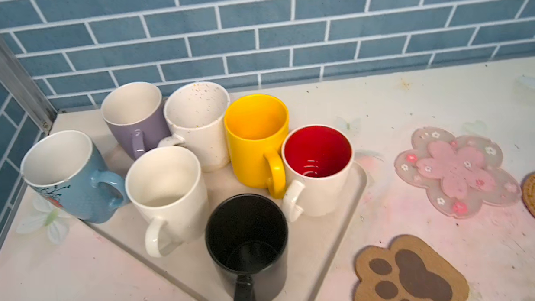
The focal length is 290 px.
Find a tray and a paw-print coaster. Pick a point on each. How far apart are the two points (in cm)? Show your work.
Tray: pixel (315, 234), depth ≈ 37.9 cm
Paw-print coaster: pixel (410, 292), depth ≈ 33.2 cm
Offset in the image plane ≈ 11.3 cm
Depth offset = 37.9 - 33.2 = 4.7 cm
Distance = sqrt(offset in the image plane^2 + depth offset^2) = sqrt(11.3^2 + 4.7^2) = 12.2 cm
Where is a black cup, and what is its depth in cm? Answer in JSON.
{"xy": [246, 234], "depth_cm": 35.6}
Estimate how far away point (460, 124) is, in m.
0.471
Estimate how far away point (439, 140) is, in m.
0.455
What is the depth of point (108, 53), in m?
0.524
